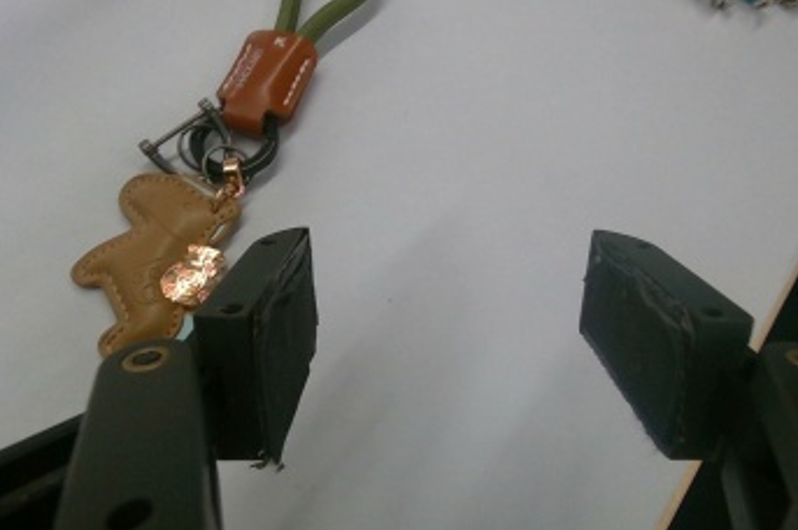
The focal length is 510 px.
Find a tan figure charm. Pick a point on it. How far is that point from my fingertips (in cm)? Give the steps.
Where the fingertips would meet: pixel (441, 252), depth ≈ 10.8 cm
Tan figure charm: pixel (180, 219), depth ≈ 14.5 cm
Forward = object depth - fingertip depth = 14.5 - 10.8 = 3.7 cm
Right of the fingertips ≈ -7.4 cm
Down from the fingertips ≈ -1.1 cm
Total distance = sqrt(forward^2 + right^2 + down^2) = sqrt(3.7^2 + (-7.4)^2 + (-1.1)^2) = 8.3 cm
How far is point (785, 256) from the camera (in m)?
0.18
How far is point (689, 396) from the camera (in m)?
0.08
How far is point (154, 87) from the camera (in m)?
0.17
